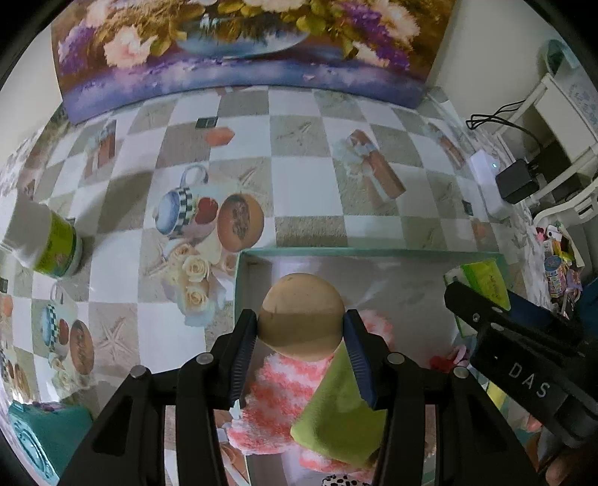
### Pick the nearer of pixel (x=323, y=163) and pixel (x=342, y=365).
pixel (x=342, y=365)

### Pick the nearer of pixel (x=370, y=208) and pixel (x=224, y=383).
pixel (x=224, y=383)

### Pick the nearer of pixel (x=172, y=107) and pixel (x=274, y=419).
pixel (x=274, y=419)

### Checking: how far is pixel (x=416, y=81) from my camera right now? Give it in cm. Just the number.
24.6

